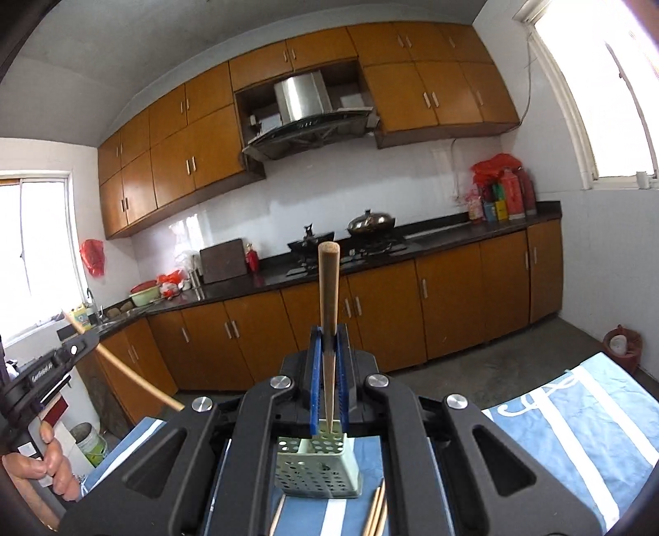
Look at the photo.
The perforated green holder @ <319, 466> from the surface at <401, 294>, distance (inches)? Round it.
~48 inches

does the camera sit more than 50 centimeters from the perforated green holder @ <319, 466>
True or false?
False

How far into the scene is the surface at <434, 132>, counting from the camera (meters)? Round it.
~1.51 meters

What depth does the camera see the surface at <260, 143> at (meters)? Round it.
~1.41 meters

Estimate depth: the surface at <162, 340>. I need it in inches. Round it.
~63 inches

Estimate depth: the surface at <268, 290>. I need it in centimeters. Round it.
~144 centimeters

